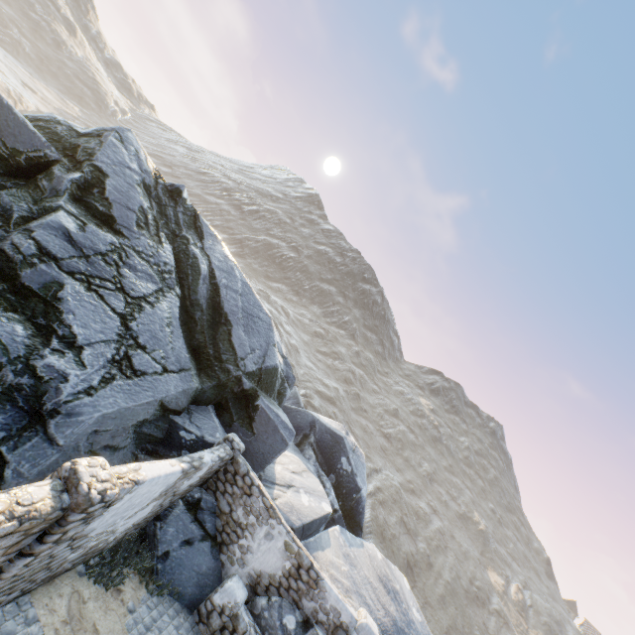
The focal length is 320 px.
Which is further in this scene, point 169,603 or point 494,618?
point 494,618

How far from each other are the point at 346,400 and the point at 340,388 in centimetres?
230

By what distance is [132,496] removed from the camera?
5.82m

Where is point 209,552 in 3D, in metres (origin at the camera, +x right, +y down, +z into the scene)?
(-3.15, 6.87, 9.30)

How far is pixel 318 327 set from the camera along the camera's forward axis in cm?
7006

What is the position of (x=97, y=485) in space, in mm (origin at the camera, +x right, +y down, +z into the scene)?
(-3109, 2379, 4492)

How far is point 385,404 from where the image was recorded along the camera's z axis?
6556 centimetres

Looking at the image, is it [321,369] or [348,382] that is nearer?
[321,369]

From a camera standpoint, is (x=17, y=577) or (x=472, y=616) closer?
(x=17, y=577)

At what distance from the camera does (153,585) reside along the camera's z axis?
8.09 metres

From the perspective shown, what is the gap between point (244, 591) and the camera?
8844 millimetres

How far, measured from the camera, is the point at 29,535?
156 inches

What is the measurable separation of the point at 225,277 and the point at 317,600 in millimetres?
11732

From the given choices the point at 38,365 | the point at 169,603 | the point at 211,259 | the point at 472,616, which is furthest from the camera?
the point at 472,616

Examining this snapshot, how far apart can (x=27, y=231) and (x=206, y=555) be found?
10.1 m

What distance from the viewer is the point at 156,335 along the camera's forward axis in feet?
31.8

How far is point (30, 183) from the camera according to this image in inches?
409

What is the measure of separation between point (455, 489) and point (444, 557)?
26.1 m

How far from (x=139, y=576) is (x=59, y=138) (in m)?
15.3

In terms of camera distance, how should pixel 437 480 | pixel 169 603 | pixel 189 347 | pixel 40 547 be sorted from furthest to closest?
pixel 437 480
pixel 189 347
pixel 169 603
pixel 40 547

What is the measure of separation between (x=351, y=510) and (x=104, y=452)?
13.9 m

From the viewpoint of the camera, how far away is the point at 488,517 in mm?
66125

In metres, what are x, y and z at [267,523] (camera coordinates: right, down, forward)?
(-1.52, 6.23, 9.61)
